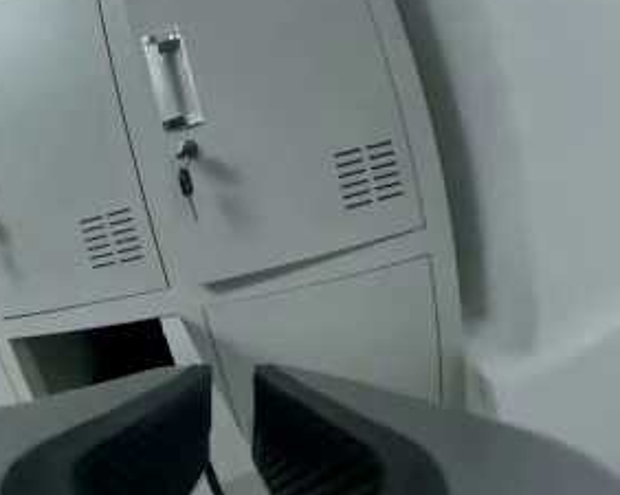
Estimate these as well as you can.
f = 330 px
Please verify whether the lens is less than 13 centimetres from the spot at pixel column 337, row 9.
No.
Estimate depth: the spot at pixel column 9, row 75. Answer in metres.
Its depth is about 0.265 metres.
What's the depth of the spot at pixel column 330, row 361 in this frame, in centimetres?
I'd estimate 39.7 centimetres.
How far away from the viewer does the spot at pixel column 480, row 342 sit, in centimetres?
The spot at pixel column 480, row 342 sits about 42.7 centimetres away.
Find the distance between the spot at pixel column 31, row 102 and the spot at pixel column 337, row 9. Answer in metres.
approx 0.372 metres
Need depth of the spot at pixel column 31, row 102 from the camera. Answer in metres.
About 0.279 metres from the camera.
